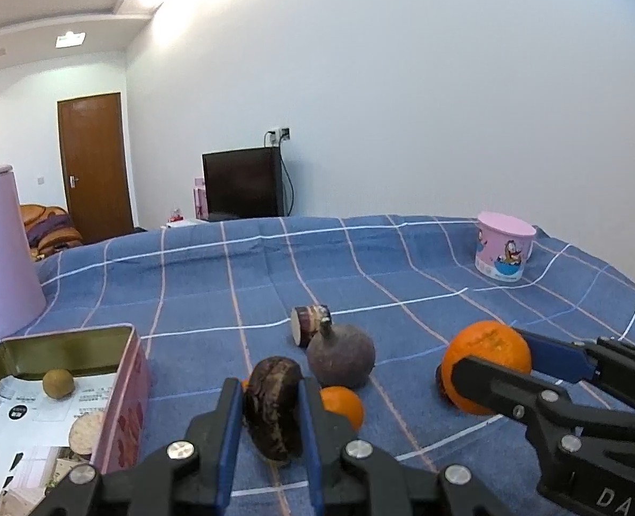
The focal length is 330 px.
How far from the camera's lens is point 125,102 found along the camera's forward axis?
3.45 meters

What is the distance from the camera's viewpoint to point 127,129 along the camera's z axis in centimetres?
355.8

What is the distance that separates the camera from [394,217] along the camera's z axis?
0.53 m

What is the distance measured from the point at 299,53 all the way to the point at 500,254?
5.136 ft

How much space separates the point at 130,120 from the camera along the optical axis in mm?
3443

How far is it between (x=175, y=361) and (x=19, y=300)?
25.8cm

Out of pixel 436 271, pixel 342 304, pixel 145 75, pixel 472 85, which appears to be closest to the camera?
pixel 342 304

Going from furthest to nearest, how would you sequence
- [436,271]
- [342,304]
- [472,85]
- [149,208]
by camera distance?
[149,208] → [472,85] → [436,271] → [342,304]

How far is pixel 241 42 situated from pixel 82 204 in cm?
296.3

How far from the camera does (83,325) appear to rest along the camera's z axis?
28.8cm

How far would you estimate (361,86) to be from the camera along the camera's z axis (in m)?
1.33

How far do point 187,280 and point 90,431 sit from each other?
0.28m

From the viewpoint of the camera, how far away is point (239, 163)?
1.83 metres

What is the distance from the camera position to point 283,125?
1.73 metres

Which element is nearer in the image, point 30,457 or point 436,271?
point 30,457

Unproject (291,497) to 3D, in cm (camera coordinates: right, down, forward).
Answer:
(-0.9, 12.1, 13.4)

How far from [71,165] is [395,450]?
4.41 meters

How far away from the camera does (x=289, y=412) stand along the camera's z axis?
4.28 inches

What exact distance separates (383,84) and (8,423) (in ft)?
5.00

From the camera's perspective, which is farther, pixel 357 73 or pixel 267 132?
pixel 267 132

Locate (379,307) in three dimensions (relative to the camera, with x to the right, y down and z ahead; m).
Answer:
(0.068, 0.052, 0.349)

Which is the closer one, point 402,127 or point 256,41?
point 402,127

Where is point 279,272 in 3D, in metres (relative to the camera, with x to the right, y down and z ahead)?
(-0.050, 0.019, 0.426)
